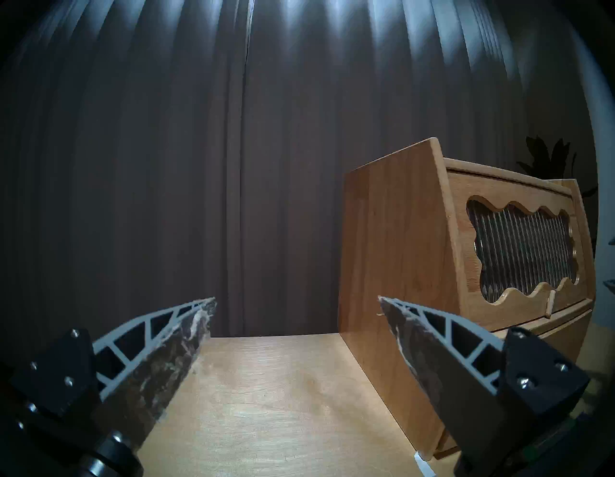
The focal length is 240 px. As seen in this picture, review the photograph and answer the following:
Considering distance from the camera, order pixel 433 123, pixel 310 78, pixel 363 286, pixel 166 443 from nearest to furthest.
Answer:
pixel 166 443 < pixel 363 286 < pixel 310 78 < pixel 433 123

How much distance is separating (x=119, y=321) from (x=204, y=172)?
0.76 meters

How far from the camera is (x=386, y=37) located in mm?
1102

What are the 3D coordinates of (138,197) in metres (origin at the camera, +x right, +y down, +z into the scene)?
(-0.694, -0.169, 0.911)

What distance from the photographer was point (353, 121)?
1.10m

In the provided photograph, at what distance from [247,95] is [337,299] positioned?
3.385 ft

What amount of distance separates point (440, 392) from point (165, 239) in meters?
1.08

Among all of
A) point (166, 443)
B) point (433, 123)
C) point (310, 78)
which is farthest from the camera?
point (433, 123)

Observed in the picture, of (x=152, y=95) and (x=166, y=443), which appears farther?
(x=152, y=95)

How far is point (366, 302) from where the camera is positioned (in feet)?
1.41

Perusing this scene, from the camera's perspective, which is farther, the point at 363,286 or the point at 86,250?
the point at 86,250

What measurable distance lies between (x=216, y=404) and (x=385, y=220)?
39.1 centimetres

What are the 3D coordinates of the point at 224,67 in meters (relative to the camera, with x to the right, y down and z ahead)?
(-0.348, -0.747, 0.935)

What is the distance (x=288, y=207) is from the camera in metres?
1.06

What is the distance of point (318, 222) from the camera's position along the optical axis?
1.09 meters

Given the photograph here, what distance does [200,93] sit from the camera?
0.93m

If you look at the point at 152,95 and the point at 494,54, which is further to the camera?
the point at 494,54

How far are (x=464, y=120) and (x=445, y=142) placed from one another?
214 millimetres

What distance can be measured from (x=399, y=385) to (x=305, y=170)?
0.93 meters

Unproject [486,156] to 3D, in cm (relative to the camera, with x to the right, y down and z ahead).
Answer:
(107.1, -47.7, 122.6)

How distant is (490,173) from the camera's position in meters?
0.29

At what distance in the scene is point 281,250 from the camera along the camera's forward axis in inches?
41.77

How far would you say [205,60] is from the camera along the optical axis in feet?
3.01
